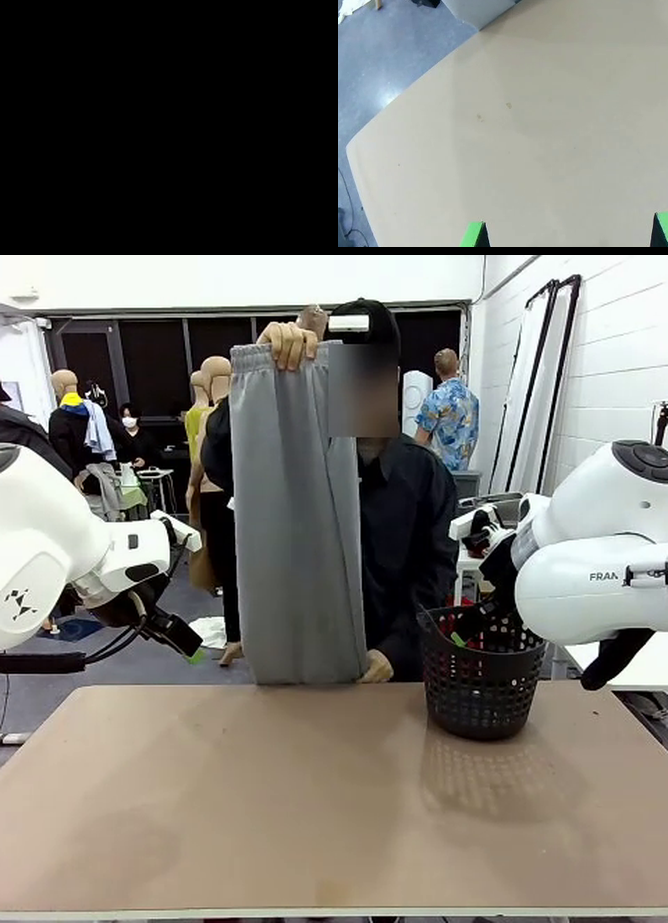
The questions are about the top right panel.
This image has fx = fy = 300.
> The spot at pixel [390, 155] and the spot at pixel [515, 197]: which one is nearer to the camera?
the spot at pixel [515, 197]
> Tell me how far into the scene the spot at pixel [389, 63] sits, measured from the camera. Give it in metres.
approximately 1.955 metres
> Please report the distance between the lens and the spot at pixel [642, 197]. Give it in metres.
approximately 0.394 metres
